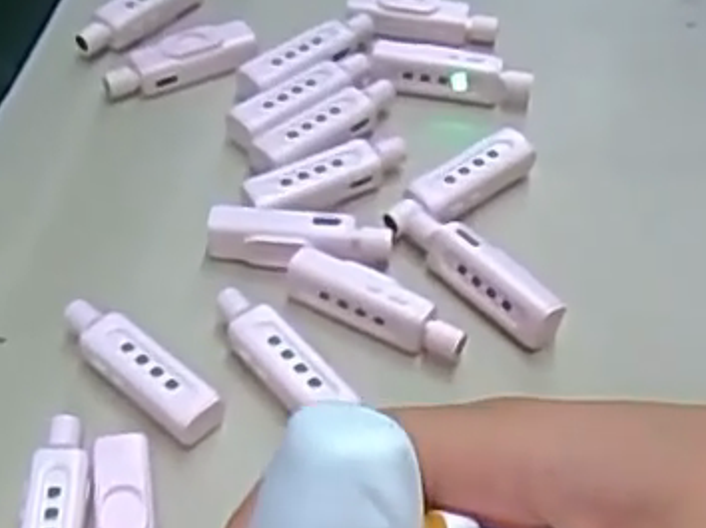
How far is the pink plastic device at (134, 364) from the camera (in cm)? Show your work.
Edge pixels: (67, 305), (213, 431)
Physical size ≈ 5.5 cm
Size in the image = √((213 − 67)² + (431 − 305)²) = 193 px
Focal length ≈ 1190 px
Distance from the camera = focal length × physical size / size in the image = 1190 × 5.5 / 193 = 33.9 cm
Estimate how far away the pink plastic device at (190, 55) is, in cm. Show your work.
Edge pixels: (103, 84), (255, 34)
Physical size ≈ 5.7 cm
Size in the image = √((255 − 103)² + (84 − 34)²) = 160 px
Distance from the camera = focal length × physical size / size in the image = 1190 × 5.7 / 160 = 42.4 cm
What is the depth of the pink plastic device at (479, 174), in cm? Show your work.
Edge pixels: (422, 207), (530, 143)
Physical size ≈ 4.0 cm
Size in the image = √((530 − 422)² + (207 − 143)²) = 126 px
Distance from the camera = focal length × physical size / size in the image = 1190 × 4.0 / 126 = 37.8 cm
